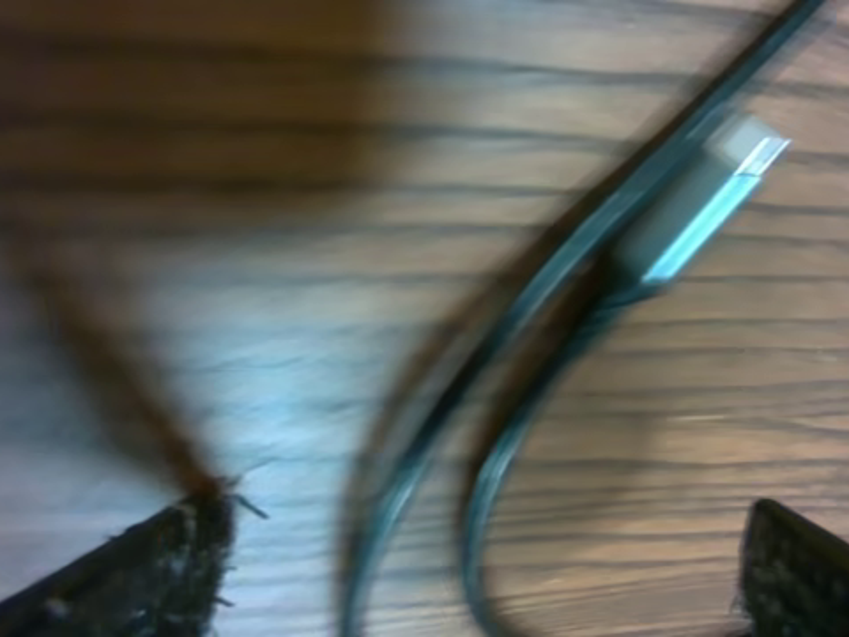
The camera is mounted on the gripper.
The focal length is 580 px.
In the wrist view, how should the gripper be shifted to sit in line with the small connector @ (687, 214) (centimeters)? Answer in JSON. Use signs: + is right and up. Answer: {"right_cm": 3.0, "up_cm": 4.9}
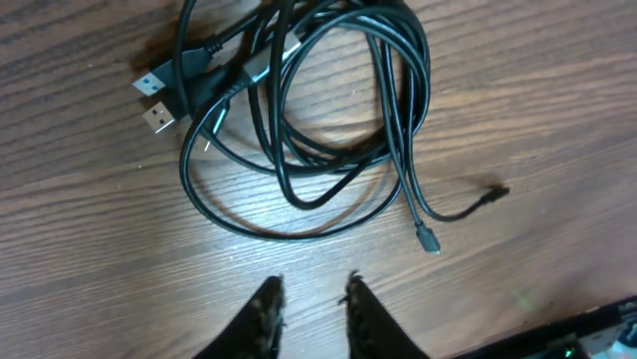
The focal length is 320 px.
In the wrist view, how should the gripper be shifted to sit in line with the small connector @ (160, 119) (centimeters)? Answer in JSON. Use signs: + is right and up. Answer: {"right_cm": -8.4, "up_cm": 2.6}
